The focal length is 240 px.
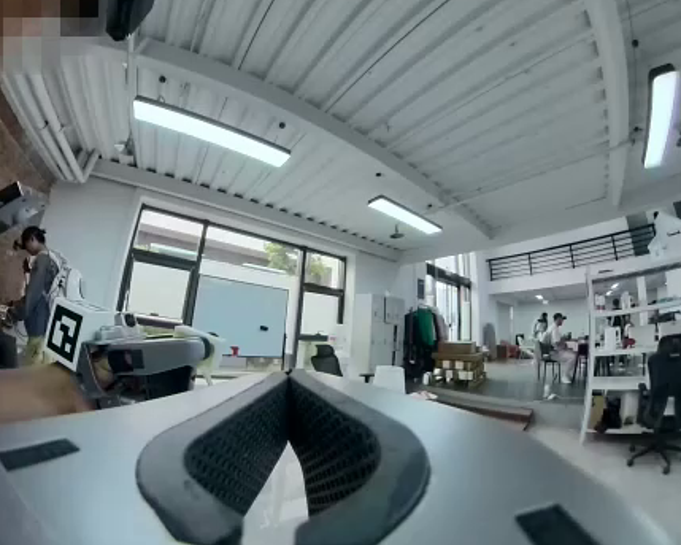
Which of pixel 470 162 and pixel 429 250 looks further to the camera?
pixel 429 250

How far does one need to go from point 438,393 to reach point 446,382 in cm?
75.7

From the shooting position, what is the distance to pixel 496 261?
22.372ft

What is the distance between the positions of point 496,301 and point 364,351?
573.1 centimetres

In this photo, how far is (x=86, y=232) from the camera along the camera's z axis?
1852mm

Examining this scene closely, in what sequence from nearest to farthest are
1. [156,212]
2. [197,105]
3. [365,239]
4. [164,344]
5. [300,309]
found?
[164,344] → [197,105] → [156,212] → [300,309] → [365,239]

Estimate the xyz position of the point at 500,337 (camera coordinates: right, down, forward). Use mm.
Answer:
(5408, 2177, 7588)

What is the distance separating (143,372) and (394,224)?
12.925ft

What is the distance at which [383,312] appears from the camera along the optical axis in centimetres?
414.2

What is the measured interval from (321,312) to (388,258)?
5.811ft

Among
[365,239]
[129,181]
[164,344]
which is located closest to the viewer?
[164,344]

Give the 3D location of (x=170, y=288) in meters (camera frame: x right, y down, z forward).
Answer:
(-2.268, 0.250, 2.727)

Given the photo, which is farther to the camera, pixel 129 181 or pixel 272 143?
pixel 129 181

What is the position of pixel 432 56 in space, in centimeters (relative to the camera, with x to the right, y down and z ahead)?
(65.7, -133.1, 119.8)

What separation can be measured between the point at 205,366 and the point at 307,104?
1.925 meters

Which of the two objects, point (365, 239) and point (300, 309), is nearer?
point (300, 309)

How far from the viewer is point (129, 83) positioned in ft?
3.235

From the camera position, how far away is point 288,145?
6.764 ft

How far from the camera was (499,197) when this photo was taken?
2.864 m

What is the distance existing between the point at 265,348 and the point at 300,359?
1.146 metres

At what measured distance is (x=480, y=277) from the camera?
6.784 m

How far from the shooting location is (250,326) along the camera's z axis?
8.947ft

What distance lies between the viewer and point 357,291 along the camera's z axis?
14.722 ft
